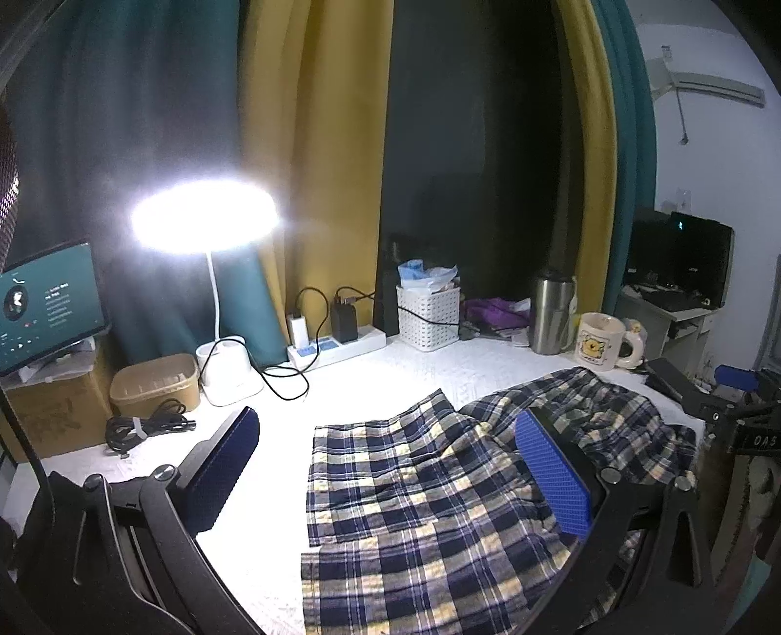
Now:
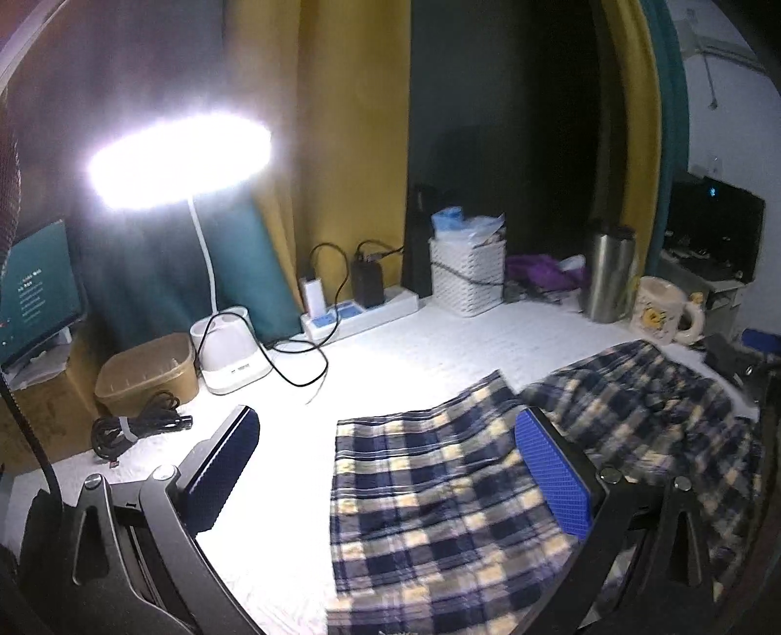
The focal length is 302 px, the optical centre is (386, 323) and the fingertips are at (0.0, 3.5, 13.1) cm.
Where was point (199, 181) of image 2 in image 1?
[213, 236]
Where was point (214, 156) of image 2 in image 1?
[228, 217]
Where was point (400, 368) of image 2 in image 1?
[367, 390]
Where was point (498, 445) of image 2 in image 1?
[436, 443]
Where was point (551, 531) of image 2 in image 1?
[476, 503]
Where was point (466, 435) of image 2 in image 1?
[414, 437]
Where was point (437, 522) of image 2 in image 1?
[389, 498]
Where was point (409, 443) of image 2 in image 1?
[370, 443]
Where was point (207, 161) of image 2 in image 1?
[223, 221]
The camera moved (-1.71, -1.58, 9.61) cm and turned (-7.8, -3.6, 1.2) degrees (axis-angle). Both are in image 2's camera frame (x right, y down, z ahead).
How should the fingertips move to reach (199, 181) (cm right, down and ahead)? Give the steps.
Match in image 1: (213, 236)
Lens distortion: too large to triangulate
Depth ≈ 22.8 cm
Right of the camera ≈ -18.2 cm
Down from the camera ≈ -13.7 cm
Offset = (right, down, depth) - fingertips = (-18.2, -13.7, 22.8) - (0.0, 3.5, 13.1) = (-18.2, -17.2, 9.7) cm
If I closed now, would that point be between the fingertips? no
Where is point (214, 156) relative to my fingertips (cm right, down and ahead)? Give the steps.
Match in image 1: (228, 217)
Lens distortion: too large to triangulate
Depth ≈ 20.3 cm
Right of the camera ≈ -15.2 cm
Down from the camera ≈ -14.7 cm
Offset = (right, down, depth) - fingertips = (-15.2, -14.7, 20.3) - (0.0, 3.5, 13.1) = (-15.2, -18.2, 7.2) cm
If I closed now, would that point be between the fingertips? no
